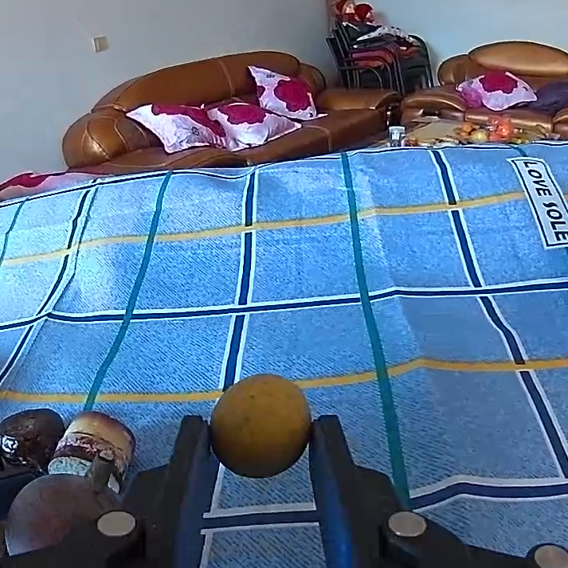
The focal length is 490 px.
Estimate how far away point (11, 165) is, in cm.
223.6
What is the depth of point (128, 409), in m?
0.247
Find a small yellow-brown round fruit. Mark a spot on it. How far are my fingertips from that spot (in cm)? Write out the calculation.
Where the fingertips would meet: at (259, 438), depth ≈ 12.9 cm
Small yellow-brown round fruit: at (260, 421), depth ≈ 11.5 cm
Ahead = object depth − fingertip depth = 11.5 − 12.9 = -1.4 cm
Right of the fingertips ≈ 0.0 cm
Down from the fingertips ≈ -0.8 cm
Straight-line distance = √(ahead² + right² + down²) = √((-1.4)² + 0.0² + (-0.8)²) = 1.6 cm
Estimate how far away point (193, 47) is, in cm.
291.2
